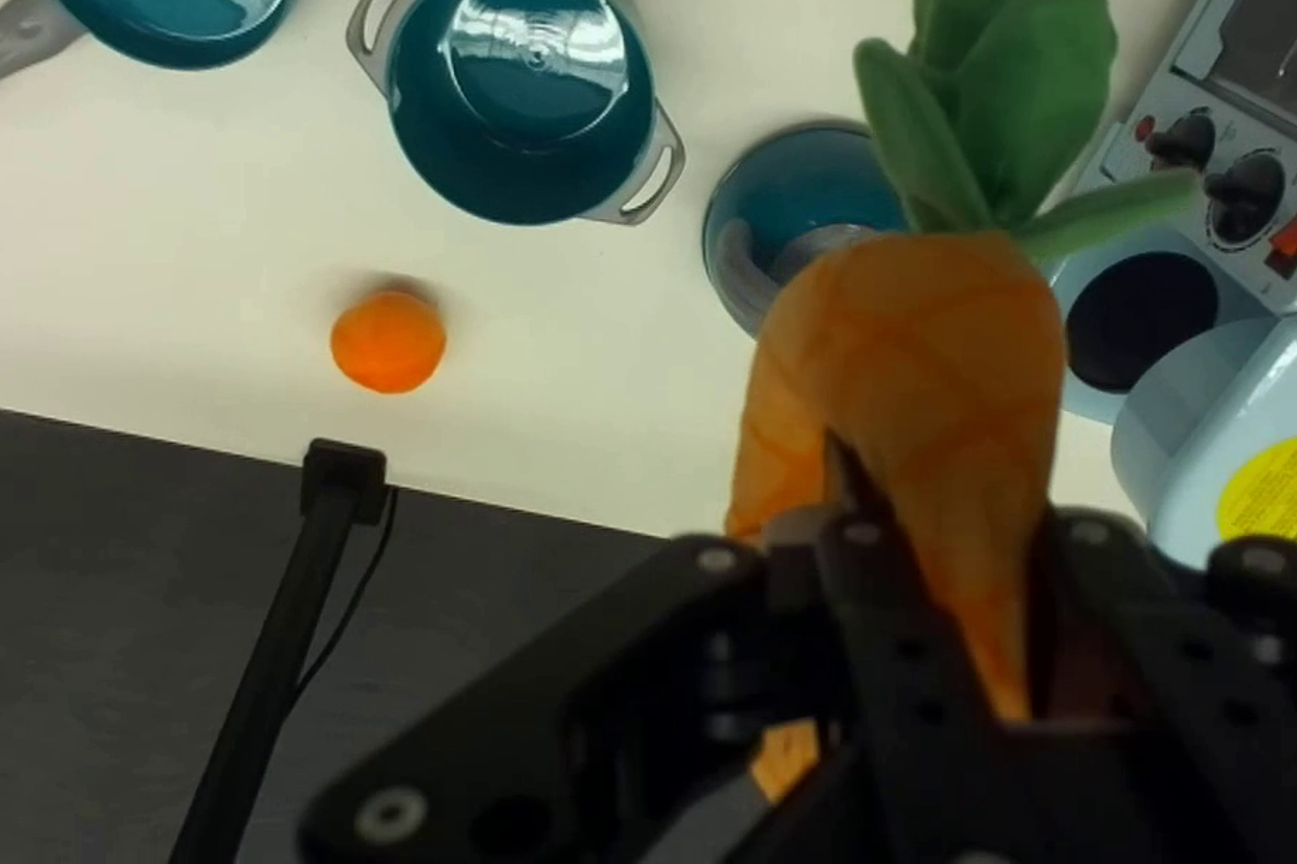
Input: Is the gripper opening of 2 cm wide enough to fit around the orange toy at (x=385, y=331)? (yes/no)
Output: No
Input: From the orange toy, which vertical direction in the image leads to the teal pot at (x=505, y=62)? Say up or down.
Output: Up
Input: Move the orange toy, not the camera: which way, horizontally, gets it centred in the image?
Output: Right
